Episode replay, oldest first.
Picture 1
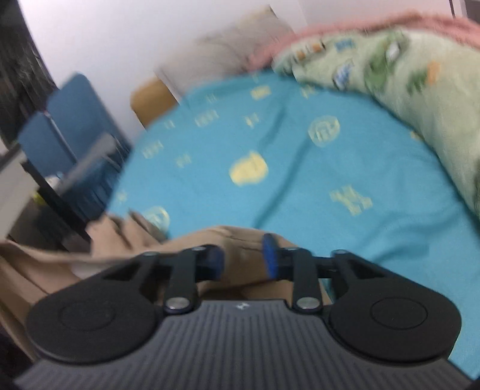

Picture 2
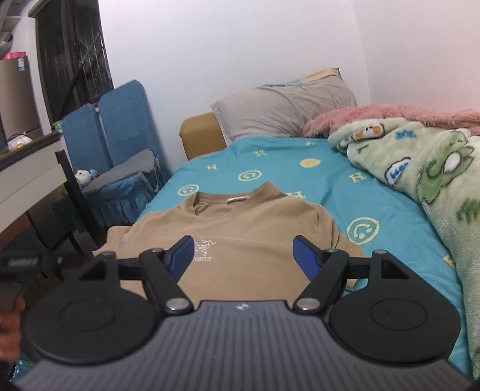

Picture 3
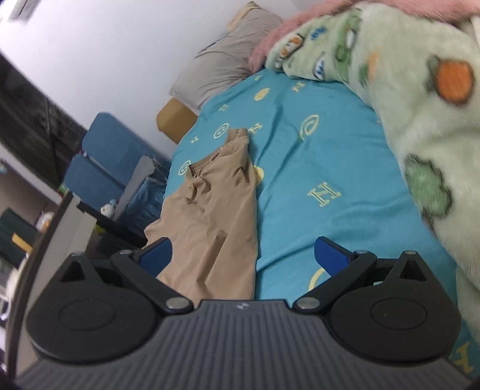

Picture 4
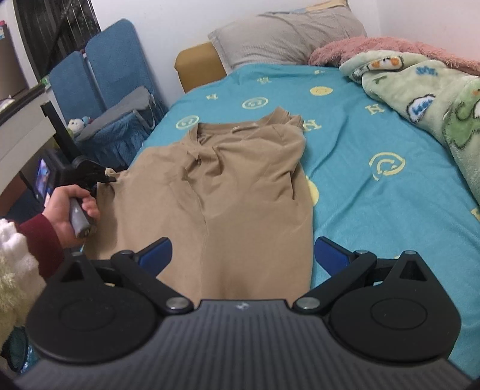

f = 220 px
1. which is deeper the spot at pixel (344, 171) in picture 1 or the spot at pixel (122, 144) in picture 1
The spot at pixel (122, 144) in picture 1 is farther.
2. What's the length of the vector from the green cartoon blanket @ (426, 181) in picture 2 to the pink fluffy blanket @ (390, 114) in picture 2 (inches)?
Somewhere around 14.7 inches.
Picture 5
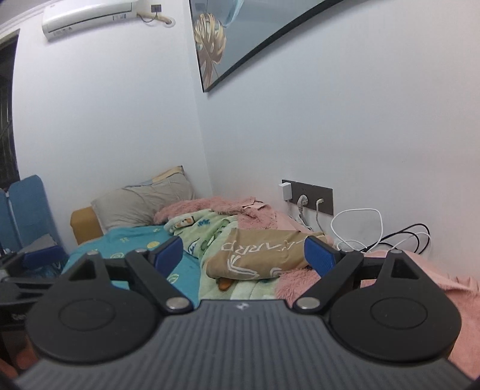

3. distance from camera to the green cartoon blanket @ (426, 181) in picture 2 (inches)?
The camera is 12.5 inches from the green cartoon blanket @ (426, 181) in picture 2.
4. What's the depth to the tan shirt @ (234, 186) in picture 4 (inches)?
Its depth is about 12.6 inches.
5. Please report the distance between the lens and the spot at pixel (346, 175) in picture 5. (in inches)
The depth is 22.2 inches.
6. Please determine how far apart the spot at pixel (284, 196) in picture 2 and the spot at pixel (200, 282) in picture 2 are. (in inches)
Estimated: 10.6 inches.
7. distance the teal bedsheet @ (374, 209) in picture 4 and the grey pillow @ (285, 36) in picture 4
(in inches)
31.5 inches
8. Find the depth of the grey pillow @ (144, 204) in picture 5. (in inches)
Its depth is about 51.3 inches.
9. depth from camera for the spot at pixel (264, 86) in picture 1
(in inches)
It's roughly 28.7 inches from the lens.
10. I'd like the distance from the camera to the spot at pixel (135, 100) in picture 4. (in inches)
About 38.1 inches.
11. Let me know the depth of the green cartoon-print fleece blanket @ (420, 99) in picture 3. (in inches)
About 6.0 inches.
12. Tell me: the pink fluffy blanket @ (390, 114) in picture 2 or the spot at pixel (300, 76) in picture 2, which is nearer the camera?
The pink fluffy blanket @ (390, 114) in picture 2 is closer to the camera.
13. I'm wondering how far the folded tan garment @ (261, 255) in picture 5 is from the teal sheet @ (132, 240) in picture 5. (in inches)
37.0 inches
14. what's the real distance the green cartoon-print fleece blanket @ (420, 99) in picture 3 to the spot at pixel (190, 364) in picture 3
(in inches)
It comes to 9.8 inches.
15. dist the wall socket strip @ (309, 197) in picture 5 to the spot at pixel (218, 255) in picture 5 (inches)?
The distance is about 15.2 inches.
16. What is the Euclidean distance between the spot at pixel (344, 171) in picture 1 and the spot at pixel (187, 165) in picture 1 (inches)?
Roughly 13.1 inches in a straight line.
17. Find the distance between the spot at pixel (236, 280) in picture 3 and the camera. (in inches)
The camera is 12.4 inches from the spot at pixel (236, 280) in picture 3.
